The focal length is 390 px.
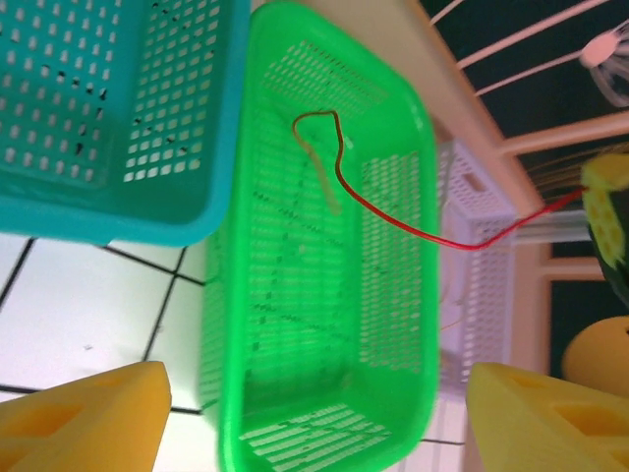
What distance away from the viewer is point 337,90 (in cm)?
40.0

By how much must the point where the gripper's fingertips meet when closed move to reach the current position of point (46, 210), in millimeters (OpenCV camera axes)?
(-115, -46, 71)

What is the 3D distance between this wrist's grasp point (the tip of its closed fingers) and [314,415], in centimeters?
32.4

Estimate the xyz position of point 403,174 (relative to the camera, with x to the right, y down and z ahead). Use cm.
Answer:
(10.5, -7.4, 45.1)

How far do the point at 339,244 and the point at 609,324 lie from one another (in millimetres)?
520

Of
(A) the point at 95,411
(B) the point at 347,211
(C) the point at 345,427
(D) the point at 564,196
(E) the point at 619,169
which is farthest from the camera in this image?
(D) the point at 564,196

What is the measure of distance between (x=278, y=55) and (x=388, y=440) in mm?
362

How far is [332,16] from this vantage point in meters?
0.450

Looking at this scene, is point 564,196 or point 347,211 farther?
point 564,196

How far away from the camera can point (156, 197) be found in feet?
0.808

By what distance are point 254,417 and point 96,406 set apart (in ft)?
1.020

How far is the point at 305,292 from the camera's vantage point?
1.353ft

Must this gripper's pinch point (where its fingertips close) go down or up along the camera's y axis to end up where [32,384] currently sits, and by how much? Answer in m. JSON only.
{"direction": "down", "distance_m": 0.058}

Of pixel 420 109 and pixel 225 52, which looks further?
pixel 420 109

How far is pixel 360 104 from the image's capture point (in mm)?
429

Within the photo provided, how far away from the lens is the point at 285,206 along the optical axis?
0.401m

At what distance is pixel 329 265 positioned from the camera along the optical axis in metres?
0.442

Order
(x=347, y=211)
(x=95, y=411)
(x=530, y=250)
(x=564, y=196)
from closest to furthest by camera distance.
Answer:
(x=95, y=411) < (x=347, y=211) < (x=564, y=196) < (x=530, y=250)

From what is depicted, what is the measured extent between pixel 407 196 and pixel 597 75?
258 mm

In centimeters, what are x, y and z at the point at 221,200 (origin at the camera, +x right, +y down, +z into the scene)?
(-5.3, -2.2, 22.8)

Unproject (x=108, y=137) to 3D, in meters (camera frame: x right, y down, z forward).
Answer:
(-0.148, -0.073, 0.279)

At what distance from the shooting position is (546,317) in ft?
2.324

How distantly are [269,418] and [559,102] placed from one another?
50.9 cm

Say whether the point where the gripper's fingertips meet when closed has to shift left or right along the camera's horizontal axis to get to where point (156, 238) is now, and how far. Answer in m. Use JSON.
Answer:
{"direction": "left", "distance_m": 0.082}

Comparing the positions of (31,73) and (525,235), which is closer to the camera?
(31,73)

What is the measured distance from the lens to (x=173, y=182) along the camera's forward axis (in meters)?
0.243

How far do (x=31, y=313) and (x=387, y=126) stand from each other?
0.381m
